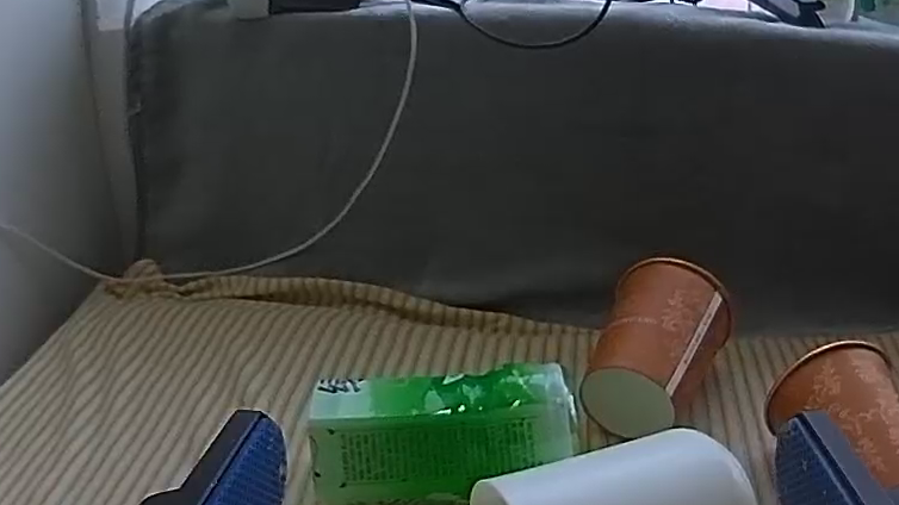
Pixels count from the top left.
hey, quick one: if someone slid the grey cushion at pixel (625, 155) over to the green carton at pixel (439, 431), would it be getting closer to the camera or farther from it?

closer

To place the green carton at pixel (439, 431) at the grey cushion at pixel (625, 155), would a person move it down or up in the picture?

up

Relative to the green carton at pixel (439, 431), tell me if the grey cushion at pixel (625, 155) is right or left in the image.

right

